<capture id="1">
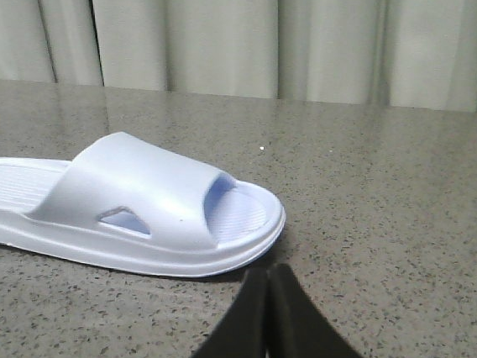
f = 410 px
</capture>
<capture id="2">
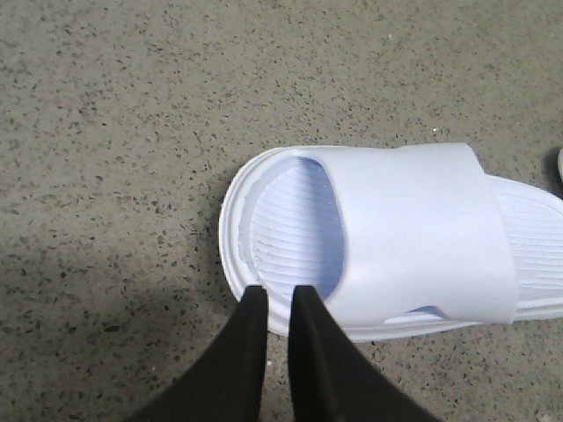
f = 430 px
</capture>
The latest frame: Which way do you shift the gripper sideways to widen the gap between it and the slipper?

left

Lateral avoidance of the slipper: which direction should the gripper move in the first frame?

right

